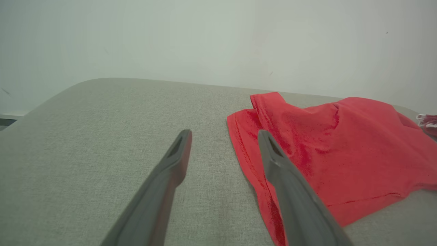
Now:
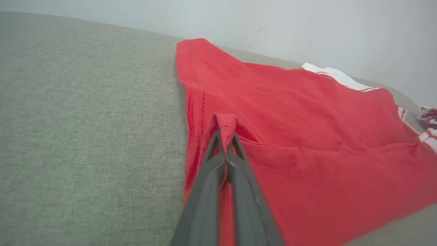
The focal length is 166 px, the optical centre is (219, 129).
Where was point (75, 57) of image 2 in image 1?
[158, 99]
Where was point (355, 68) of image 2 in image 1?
[363, 91]
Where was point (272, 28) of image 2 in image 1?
[280, 70]
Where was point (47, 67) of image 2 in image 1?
[145, 104]
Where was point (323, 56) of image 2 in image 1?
[329, 86]
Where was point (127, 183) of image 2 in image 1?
[196, 152]
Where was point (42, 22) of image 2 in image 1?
[133, 82]
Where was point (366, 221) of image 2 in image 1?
[353, 182]
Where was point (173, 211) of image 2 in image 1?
[220, 165]
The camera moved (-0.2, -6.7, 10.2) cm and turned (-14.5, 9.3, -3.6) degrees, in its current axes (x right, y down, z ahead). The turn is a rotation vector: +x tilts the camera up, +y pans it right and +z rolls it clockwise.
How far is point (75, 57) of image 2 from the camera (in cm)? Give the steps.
In image 1: (158, 99)
Lens distortion: too large to triangulate
Depth by eye ≈ 18.0 cm
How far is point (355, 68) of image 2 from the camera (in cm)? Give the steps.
In image 1: (363, 91)
Lens distortion: too large to triangulate
Depth by eye ≈ 60.4 cm
